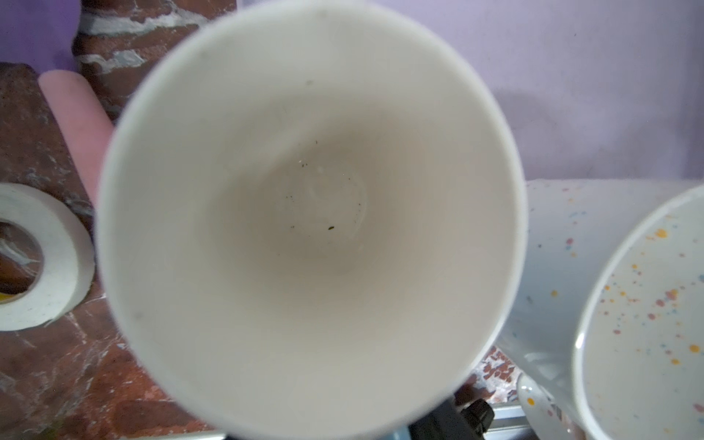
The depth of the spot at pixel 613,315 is 0.126 metres.
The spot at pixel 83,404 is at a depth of 0.151 metres.
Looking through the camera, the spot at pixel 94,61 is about 0.128 metres away.
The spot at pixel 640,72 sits 0.167 metres from the camera.
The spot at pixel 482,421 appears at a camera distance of 0.170 metres.
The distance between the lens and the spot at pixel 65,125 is 0.114 metres.
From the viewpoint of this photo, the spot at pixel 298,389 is 0.056 metres away.
